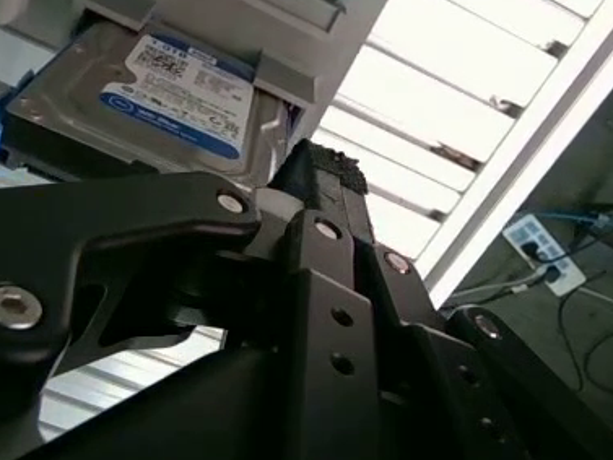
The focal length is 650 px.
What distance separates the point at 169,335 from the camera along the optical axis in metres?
0.106

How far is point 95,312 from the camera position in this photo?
0.094 metres

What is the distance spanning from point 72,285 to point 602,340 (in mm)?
1663

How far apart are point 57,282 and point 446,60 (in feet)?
1.044

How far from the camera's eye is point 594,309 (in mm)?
1499

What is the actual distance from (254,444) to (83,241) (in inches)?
1.37

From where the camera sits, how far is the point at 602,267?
4.648ft

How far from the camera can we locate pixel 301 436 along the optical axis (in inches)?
2.71

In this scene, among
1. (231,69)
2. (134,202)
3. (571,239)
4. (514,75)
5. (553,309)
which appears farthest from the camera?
(553,309)

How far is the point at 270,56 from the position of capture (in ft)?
1.141

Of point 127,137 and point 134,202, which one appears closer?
point 134,202

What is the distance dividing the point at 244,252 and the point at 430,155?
0.297m

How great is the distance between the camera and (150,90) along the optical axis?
26.7cm

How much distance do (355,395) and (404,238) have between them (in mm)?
349

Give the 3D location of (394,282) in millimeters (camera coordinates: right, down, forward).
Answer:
(16, 10, 121)

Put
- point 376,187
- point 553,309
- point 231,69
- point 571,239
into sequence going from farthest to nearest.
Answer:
point 553,309
point 571,239
point 376,187
point 231,69

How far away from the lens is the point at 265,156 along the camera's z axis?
27.0 cm

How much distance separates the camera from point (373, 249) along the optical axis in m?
0.128

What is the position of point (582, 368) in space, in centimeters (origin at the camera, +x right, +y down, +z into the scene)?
(67.3, 33.7, 160.1)

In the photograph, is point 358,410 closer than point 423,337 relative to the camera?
Yes

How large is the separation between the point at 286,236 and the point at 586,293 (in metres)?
1.502

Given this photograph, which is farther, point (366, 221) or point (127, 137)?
point (127, 137)

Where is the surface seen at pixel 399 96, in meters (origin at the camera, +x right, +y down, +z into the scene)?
(0.053, -0.076, 0.370)
